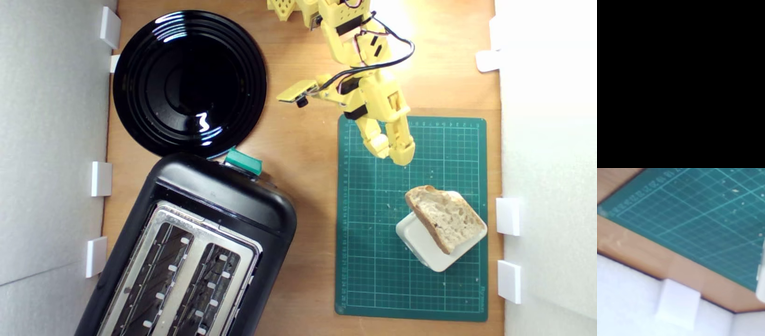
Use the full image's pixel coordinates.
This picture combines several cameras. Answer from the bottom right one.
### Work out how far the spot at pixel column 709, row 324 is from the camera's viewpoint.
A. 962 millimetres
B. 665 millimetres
B

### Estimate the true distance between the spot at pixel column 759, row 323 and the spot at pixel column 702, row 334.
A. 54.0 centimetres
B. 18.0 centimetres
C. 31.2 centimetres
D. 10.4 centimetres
D

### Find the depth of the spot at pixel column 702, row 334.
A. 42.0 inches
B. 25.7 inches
B

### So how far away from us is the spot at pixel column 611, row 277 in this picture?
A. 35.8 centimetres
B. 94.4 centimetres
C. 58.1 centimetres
C

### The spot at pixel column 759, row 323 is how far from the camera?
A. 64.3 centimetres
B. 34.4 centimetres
A

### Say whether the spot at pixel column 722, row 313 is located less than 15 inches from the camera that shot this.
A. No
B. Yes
A

